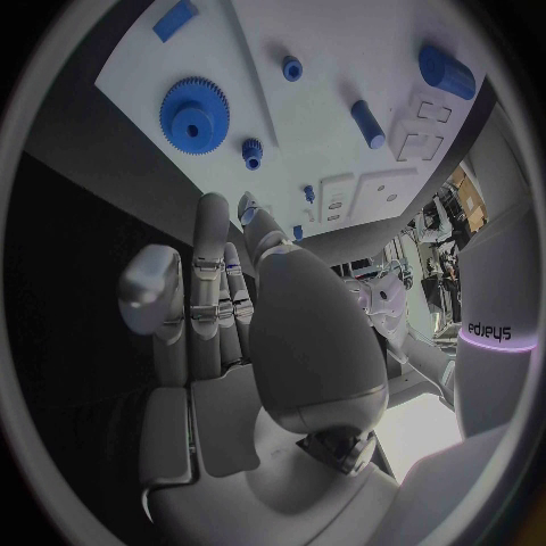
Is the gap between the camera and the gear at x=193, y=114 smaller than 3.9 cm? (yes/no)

No

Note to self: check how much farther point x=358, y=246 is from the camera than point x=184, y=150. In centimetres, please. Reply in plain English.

About 37.5 cm further away.

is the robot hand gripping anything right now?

No, the hand looks open and isn't holding anything.

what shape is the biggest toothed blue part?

It's round, with teeth around the rim and a raised hub in the middle.

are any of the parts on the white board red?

No, the coloured parts on the board are blue.

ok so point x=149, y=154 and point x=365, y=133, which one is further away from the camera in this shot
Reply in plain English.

It would be point x=149, y=154.

